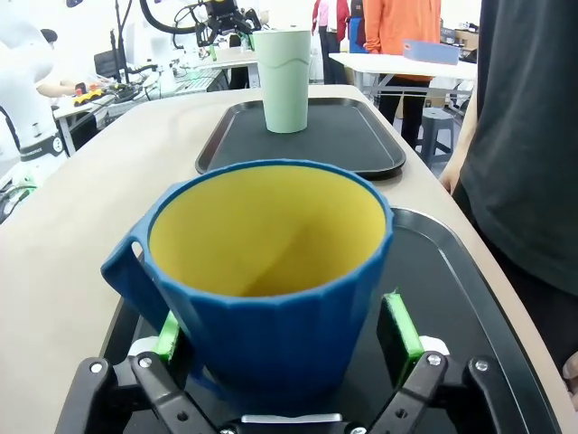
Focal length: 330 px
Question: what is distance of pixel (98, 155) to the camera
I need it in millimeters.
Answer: 506mm

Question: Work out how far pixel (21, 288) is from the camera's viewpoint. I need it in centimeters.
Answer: 23.9cm

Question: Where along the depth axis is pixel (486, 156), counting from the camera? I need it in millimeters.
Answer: 354mm

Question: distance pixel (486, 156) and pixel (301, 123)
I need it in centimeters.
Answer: 28.1cm

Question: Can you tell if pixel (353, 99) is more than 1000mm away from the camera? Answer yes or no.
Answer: no

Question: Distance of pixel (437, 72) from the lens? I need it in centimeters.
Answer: 110.8cm

